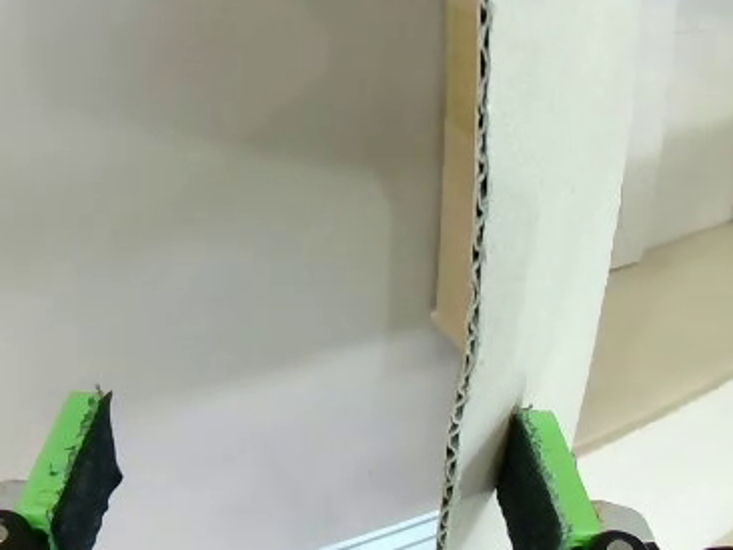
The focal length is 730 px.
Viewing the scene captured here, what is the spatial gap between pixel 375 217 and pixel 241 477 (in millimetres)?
145

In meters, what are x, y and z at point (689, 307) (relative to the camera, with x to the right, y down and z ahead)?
(0.159, 0.017, 0.333)

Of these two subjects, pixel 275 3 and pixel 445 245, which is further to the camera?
pixel 445 245

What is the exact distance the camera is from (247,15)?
239mm

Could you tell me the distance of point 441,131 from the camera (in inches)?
11.68

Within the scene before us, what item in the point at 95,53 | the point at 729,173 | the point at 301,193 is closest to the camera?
the point at 95,53

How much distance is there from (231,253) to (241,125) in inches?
2.06

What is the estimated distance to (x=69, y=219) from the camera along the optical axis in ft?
0.805

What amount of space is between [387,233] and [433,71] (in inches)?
2.80

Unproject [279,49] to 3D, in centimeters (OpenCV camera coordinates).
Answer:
(-3.0, -8.1, 25.0)

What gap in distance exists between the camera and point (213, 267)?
0.281 meters

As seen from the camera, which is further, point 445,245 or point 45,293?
point 445,245

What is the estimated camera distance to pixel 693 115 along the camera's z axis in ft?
1.174

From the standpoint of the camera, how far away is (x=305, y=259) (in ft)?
0.976

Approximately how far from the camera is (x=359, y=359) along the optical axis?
0.337 metres

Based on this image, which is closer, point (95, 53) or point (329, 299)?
point (95, 53)

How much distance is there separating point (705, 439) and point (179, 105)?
255mm

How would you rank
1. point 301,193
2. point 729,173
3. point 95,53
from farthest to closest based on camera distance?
1. point 729,173
2. point 301,193
3. point 95,53

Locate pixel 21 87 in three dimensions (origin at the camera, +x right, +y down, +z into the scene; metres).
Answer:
(-0.113, -0.062, 0.216)

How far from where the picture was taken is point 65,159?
23.4 cm

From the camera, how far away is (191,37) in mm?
234

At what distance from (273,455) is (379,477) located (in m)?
0.071

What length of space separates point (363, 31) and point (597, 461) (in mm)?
182
